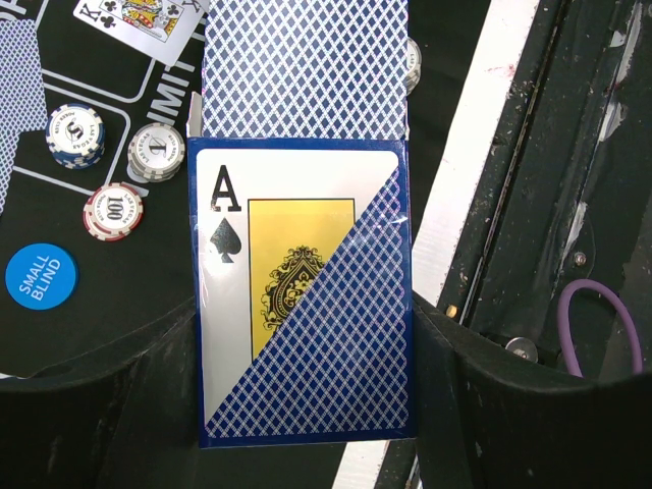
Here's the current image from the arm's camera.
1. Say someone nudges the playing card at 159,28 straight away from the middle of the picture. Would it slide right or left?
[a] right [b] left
b
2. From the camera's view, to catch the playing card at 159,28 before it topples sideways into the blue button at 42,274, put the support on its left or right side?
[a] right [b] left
b
